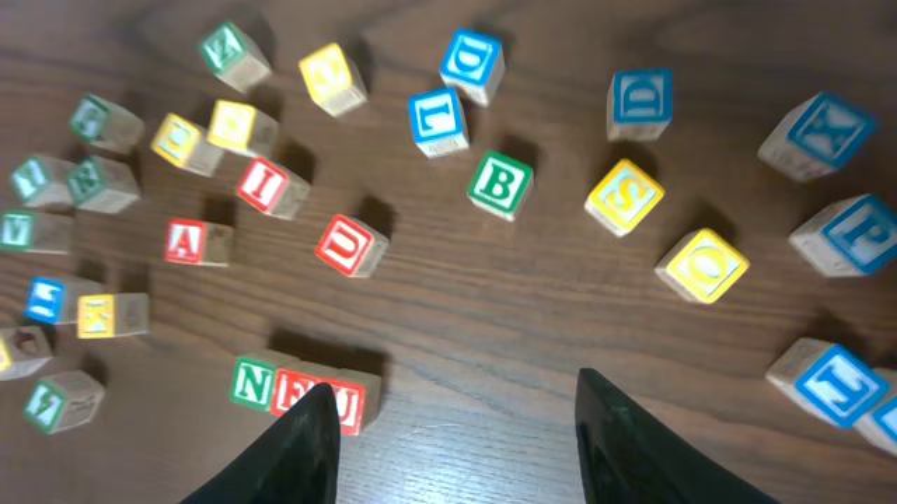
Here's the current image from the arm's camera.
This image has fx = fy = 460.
Measured sideways from the fingers, the position of the green block at [502, 179] is 33 millimeters right.
To center on the yellow cube at [627, 193], the arm must translate right.
Relative to the camera, the red-lettered wooden cube at [351, 249] sits at a depth of 281 millimeters.
Distance from the claw tips to the yellow-topped cube at [328, 69] is estimated at 261 millimeters.
From the hand's current position, the red-lettered wooden cube at [351, 249] is to the left.
